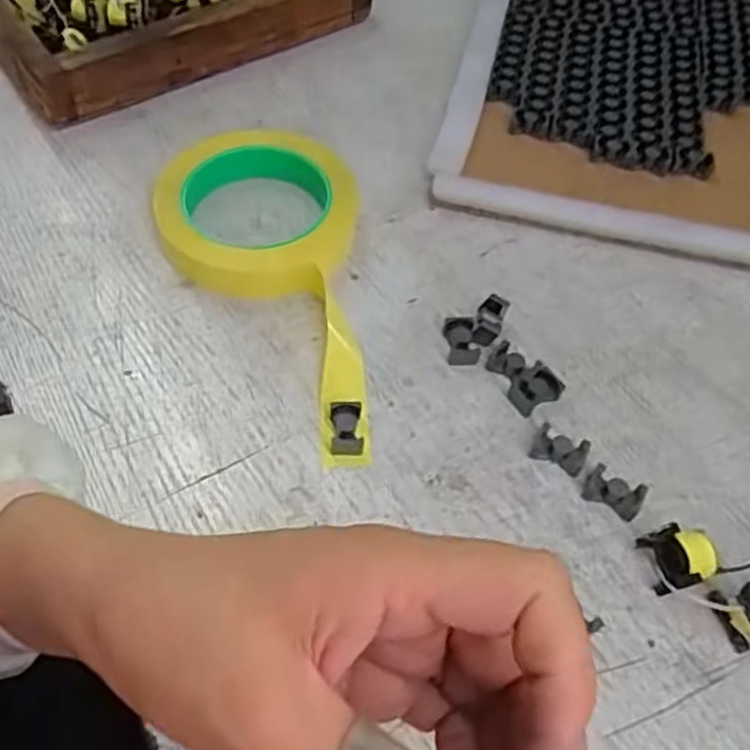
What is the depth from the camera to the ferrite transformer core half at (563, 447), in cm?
31.8
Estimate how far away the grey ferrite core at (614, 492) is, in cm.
30.6
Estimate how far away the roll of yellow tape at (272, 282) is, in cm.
36.5
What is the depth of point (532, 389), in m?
0.332
